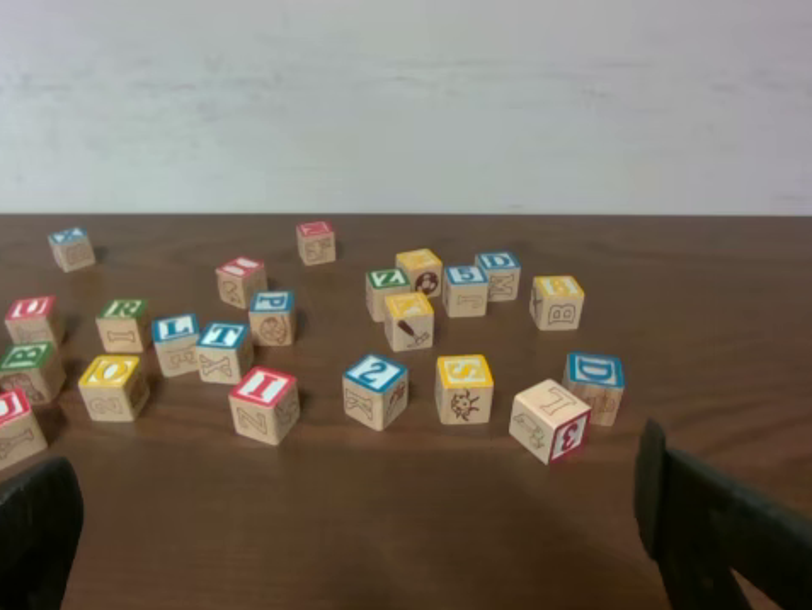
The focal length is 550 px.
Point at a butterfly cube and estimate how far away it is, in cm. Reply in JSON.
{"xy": [377, 377], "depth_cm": 32.9}
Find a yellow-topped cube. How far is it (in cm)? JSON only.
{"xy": [557, 299], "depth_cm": 40.3}
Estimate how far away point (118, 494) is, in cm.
30.1
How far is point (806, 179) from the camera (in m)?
0.56
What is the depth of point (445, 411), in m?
0.33
